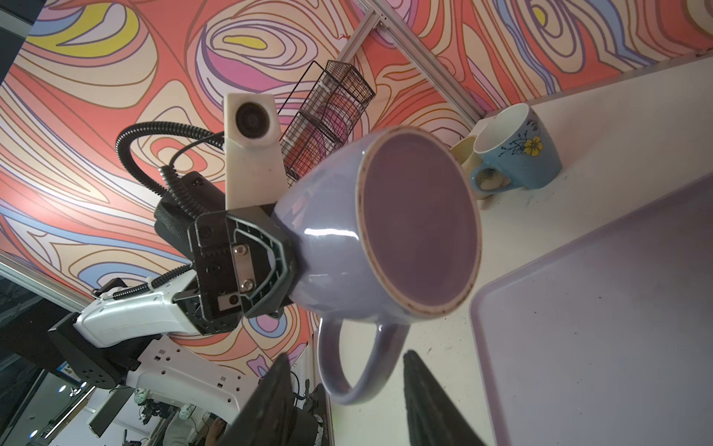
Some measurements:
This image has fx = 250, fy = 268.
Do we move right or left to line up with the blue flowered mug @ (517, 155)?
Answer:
right
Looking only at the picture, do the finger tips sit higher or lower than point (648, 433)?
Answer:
higher
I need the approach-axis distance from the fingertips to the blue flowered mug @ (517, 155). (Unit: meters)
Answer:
0.280 m
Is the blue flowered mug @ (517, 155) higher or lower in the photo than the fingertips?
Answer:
higher
